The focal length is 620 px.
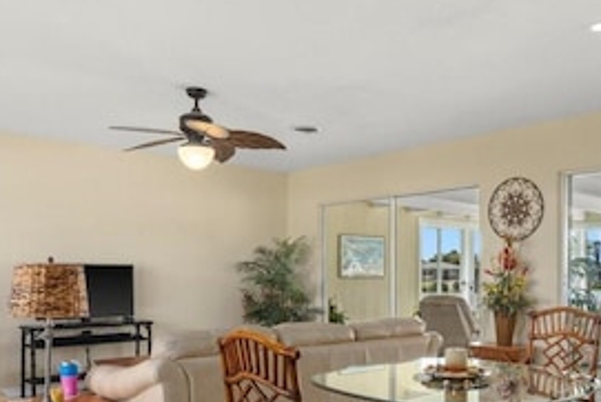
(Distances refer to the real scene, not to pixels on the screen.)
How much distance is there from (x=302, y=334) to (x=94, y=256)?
13.8 ft

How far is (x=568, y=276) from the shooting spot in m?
5.44

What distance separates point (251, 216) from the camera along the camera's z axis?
328 inches

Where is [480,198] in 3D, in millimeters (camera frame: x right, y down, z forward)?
(1866, -9, 6216)

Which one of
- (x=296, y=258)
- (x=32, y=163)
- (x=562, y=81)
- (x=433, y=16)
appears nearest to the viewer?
(x=433, y=16)

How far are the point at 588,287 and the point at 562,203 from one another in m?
0.89

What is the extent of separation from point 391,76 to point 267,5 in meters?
1.39

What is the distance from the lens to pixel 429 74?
453 centimetres

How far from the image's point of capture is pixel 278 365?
1.98 meters

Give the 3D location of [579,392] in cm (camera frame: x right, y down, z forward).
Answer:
(121, 82, 247)

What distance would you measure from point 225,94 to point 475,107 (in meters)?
2.10

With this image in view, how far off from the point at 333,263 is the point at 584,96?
4.15 meters

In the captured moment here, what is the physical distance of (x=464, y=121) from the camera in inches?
228

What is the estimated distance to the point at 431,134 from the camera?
637 cm

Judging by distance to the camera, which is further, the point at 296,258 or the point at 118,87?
the point at 296,258

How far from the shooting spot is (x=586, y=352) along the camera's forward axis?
12.9ft

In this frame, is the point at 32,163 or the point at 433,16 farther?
the point at 32,163

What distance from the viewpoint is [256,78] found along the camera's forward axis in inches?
186

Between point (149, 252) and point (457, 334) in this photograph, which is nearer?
point (457, 334)

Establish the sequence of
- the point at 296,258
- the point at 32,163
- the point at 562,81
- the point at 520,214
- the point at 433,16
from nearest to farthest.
the point at 433,16 < the point at 562,81 < the point at 520,214 < the point at 32,163 < the point at 296,258

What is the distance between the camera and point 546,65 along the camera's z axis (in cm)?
422

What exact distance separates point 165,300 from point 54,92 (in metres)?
3.08

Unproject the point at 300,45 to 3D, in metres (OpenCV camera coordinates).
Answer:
(0.03, -0.95, 4.06)
